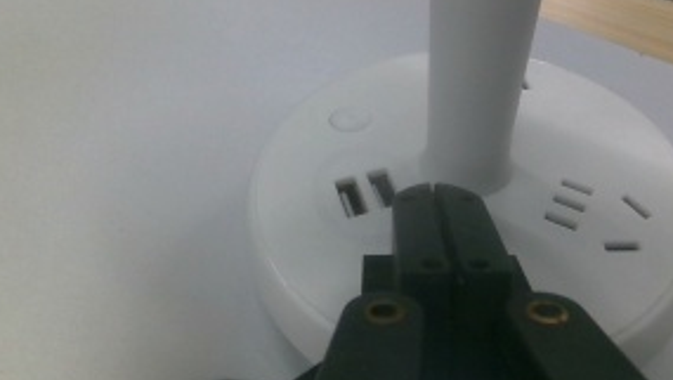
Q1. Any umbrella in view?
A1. No.

Q2. Which is closer to where the photo was taken from, point column 192, row 208 or point column 232, row 116?
A2. Point column 192, row 208.

Q3. Compare the depth of point column 10, row 364 and point column 560, row 199; which is closer to the camera?
A3. Point column 560, row 199.

Q4. Is the small round button less than 70 mm away from where the picture was taken?
A4. No.

